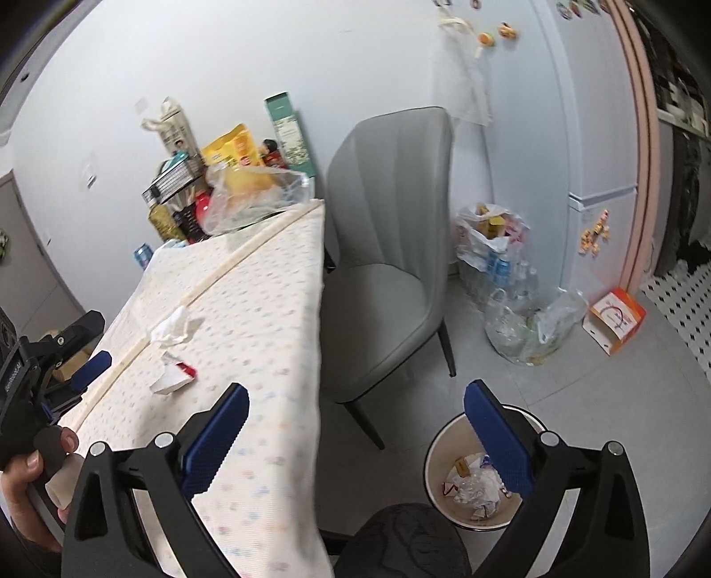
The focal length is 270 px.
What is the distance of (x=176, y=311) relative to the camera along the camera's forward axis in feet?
1.12

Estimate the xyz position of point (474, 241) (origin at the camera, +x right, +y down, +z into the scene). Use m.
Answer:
(0.453, -0.241, 0.955)

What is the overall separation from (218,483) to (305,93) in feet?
3.71

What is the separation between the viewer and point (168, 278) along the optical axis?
22.54 inches

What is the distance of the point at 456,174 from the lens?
1.03 m

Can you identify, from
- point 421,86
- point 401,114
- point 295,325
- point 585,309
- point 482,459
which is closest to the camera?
point 295,325

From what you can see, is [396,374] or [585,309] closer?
[585,309]

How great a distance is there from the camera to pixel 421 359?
1.08 metres

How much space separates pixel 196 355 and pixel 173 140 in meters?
0.96

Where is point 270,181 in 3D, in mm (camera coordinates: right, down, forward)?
(-200, -290, 576)

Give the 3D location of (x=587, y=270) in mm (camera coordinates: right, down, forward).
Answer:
(839, -124, 719)

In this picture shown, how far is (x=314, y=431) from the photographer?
22.2 cm

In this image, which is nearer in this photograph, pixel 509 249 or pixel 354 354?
pixel 354 354

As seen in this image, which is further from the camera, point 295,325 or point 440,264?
point 440,264

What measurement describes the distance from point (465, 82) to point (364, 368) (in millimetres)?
1119

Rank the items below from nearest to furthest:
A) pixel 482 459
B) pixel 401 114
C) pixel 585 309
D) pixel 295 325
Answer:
1. pixel 295 325
2. pixel 482 459
3. pixel 401 114
4. pixel 585 309

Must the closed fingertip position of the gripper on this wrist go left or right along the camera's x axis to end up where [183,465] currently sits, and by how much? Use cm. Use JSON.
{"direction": "left", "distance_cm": 5.0}

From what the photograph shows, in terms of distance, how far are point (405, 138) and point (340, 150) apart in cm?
25.5

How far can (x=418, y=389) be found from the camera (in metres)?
0.99

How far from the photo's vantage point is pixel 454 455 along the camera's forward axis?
541mm

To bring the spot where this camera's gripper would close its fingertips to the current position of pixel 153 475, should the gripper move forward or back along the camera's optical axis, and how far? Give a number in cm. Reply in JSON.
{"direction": "back", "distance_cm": 8.5}

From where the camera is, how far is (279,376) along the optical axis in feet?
0.80

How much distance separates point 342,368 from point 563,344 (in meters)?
0.90

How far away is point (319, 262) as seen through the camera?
401 millimetres

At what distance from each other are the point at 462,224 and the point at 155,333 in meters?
1.12

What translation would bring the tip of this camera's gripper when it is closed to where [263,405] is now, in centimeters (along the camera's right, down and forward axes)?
(-8.3, 5.3, 9.2)

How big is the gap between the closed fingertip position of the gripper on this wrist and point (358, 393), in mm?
498
